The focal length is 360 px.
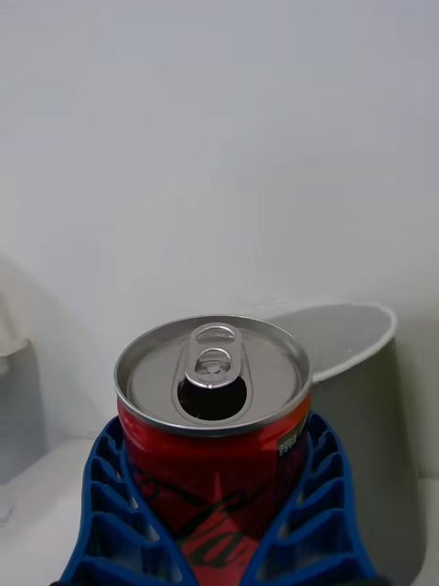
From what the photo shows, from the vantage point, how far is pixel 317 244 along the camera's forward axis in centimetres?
39.7

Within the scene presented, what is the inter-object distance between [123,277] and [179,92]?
287 millimetres

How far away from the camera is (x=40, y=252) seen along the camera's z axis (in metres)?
0.672

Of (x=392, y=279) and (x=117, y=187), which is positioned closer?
(x=392, y=279)

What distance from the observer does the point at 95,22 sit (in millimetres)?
471

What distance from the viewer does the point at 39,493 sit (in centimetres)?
66.6

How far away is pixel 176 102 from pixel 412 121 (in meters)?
0.271

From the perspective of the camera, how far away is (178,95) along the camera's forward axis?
440 mm

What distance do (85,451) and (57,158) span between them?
1.934 ft

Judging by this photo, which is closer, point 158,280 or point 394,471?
point 394,471

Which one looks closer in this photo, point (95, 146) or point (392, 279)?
point (392, 279)

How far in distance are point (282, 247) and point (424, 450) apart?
11.48 inches

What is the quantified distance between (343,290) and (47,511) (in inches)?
23.86

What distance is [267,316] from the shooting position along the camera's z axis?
464 mm

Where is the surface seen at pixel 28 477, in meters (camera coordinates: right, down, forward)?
(-0.395, 0.383, 0.740)

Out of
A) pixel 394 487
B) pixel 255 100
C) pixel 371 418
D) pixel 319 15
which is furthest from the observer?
pixel 255 100

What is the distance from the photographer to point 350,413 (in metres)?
0.263

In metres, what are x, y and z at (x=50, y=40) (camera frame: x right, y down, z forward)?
(-0.243, -0.367, 0.515)

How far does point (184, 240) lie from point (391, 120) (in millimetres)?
283

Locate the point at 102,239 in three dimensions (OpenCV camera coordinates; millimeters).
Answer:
(-187, -88, 582)

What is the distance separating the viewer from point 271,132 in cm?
39.4

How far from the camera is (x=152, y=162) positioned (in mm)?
491

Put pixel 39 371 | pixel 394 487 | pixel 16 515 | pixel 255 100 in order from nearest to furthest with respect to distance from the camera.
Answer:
pixel 394 487, pixel 255 100, pixel 16 515, pixel 39 371
